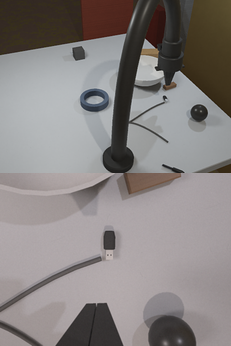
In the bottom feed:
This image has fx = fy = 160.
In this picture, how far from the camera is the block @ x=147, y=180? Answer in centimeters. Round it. roughly 15 cm
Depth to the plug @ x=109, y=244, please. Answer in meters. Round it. roughly 0.18 m
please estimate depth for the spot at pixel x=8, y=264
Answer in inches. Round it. roughly 7 in
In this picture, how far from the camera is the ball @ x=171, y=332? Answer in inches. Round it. roughly 7 in
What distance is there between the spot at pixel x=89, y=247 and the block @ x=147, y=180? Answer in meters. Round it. roughly 0.09 m
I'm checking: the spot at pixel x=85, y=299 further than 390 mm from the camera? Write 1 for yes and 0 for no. 0
